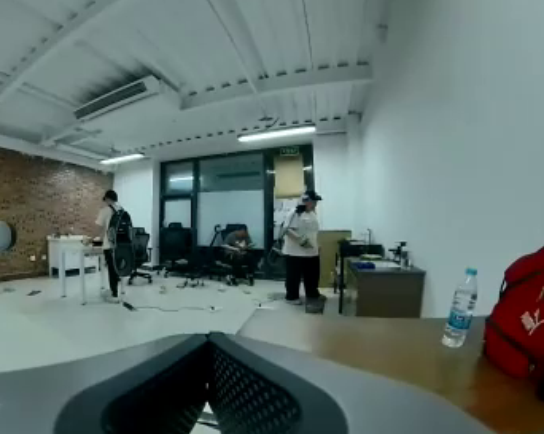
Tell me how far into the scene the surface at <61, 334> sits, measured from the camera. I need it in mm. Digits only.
1582
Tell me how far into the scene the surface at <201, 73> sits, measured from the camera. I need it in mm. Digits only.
2596
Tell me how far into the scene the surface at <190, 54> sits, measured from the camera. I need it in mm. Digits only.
2225
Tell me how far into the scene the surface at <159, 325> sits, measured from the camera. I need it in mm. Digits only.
2178
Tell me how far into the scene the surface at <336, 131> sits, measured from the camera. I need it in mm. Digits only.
4148
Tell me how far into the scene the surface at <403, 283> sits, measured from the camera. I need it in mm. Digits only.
1645
